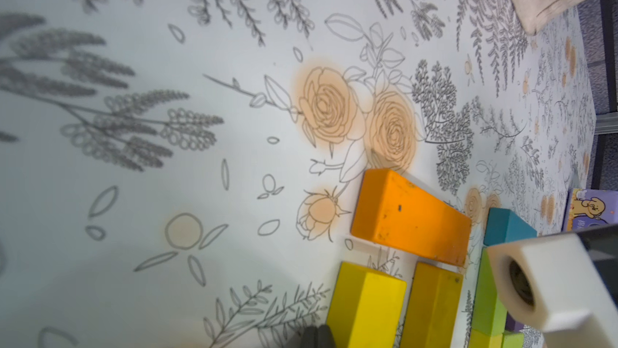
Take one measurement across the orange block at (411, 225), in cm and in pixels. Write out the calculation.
Physical size: about 2.7 cm
Edges: (405, 250), (422, 190)
Size in the image = sqrt((422 - 405)^2 + (250 - 190)^2) = 62 px
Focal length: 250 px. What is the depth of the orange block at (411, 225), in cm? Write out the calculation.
Depth = focal length * physical size / size in the image = 250 * 2.7 / 62 = 10.9 cm
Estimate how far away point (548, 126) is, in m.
0.30
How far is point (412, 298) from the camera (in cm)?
14.0
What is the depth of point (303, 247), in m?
0.09
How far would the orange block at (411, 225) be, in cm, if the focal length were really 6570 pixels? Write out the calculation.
Depth = focal length * physical size / size in the image = 6570 * 2.7 / 62 = 286.1 cm
